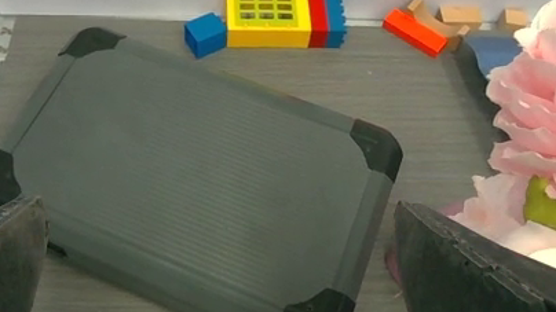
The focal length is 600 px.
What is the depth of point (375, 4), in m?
0.737
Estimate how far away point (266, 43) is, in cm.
70.2
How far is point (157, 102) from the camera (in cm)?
54.2
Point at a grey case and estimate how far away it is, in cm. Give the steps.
Location: (209, 183)
Opposite edges: (32, 98), (365, 266)
Size in the image = sqrt((365 - 32)^2 + (266 - 98)^2) = 373 px
Actual size: about 32.5 cm
Distance = focal length * actual size / size in the image = 600 * 32.5 / 373 = 52.3 cm
